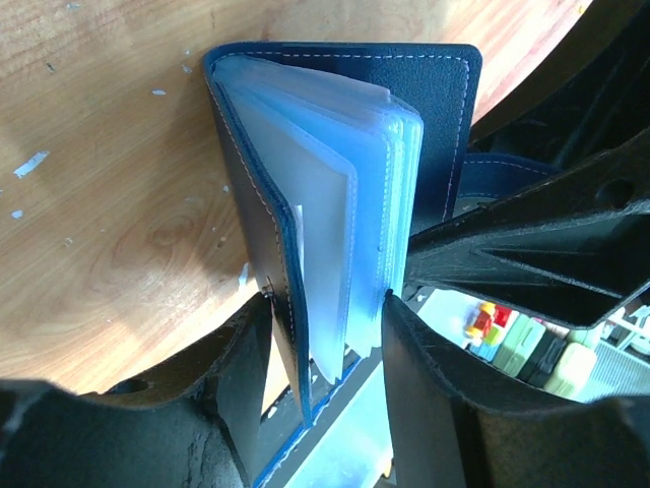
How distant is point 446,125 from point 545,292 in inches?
2.88

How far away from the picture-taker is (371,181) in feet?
0.355

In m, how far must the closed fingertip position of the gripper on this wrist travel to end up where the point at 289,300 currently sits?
0.037

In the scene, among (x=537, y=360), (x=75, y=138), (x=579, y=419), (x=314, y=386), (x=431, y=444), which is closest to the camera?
(x=579, y=419)

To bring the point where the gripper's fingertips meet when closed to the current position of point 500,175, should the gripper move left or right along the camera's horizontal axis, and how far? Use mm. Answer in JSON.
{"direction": "right", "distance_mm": 63}

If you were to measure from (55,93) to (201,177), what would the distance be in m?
0.053

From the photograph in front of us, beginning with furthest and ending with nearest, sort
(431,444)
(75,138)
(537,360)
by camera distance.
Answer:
(537,360) → (75,138) → (431,444)

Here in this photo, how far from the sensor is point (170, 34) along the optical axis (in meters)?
0.119

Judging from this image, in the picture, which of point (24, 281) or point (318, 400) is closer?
point (24, 281)

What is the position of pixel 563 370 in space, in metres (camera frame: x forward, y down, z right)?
(3.636, 1.066, 2.007)

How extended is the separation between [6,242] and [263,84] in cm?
7.6

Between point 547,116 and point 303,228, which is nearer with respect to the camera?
point 303,228

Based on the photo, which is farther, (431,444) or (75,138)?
(75,138)

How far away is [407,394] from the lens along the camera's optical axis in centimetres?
9.7

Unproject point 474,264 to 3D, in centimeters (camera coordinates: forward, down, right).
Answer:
(15.1, 0.7, 5.2)

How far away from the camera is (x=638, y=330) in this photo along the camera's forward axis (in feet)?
12.734

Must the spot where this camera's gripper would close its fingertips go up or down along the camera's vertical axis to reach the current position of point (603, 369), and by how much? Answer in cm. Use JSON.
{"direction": "down", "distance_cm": 113.1}

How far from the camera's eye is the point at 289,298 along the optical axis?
11.4 cm

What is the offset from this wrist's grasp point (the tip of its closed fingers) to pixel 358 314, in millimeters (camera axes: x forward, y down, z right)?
(-14, 3, 10)

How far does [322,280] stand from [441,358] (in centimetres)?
4.5

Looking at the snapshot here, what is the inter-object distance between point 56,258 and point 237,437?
0.244ft

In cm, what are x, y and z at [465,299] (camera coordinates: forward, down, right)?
(66.6, 8.5, 21.5)

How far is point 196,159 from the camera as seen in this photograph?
0.476 ft

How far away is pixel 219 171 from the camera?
0.156 m

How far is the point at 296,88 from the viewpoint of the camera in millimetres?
112

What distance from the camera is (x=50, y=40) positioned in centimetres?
9.8

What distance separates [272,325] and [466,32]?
0.218m
